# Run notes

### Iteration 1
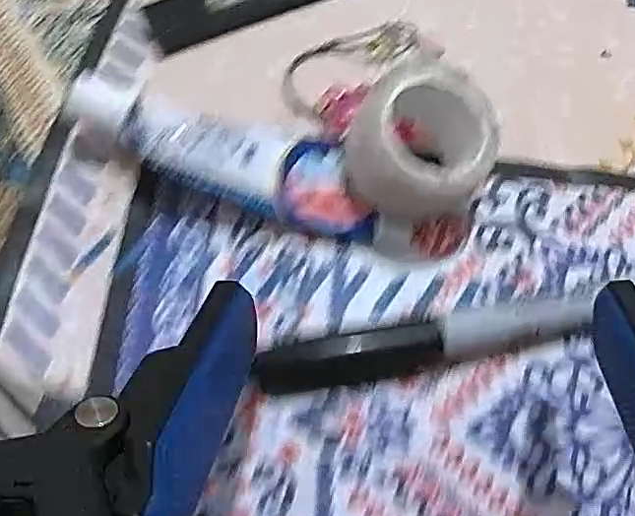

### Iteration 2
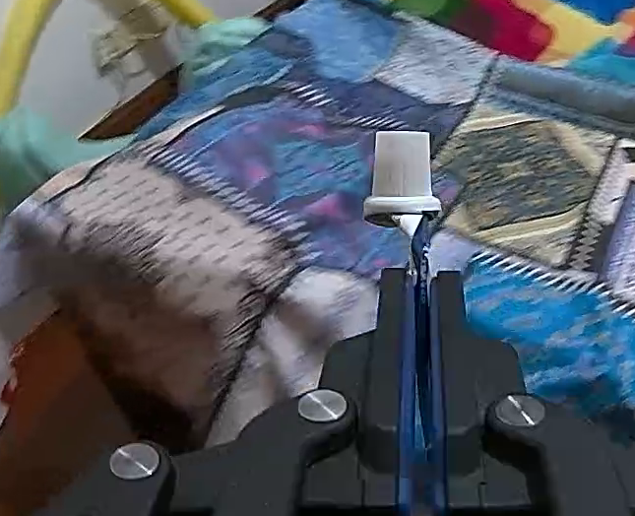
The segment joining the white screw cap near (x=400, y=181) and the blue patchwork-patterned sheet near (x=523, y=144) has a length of 55 cm.
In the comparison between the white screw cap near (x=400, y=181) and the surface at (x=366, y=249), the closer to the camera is the white screw cap near (x=400, y=181).
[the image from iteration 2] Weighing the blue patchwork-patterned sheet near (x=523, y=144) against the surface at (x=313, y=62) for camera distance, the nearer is the blue patchwork-patterned sheet near (x=523, y=144).
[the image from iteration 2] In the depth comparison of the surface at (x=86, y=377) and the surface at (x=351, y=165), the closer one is the surface at (x=351, y=165).
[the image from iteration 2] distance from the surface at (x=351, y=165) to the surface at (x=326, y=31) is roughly 35 cm
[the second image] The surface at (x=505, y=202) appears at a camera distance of 57 cm.
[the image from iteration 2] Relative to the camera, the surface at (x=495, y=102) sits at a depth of 79 cm.
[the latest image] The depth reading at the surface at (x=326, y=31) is 83 cm.
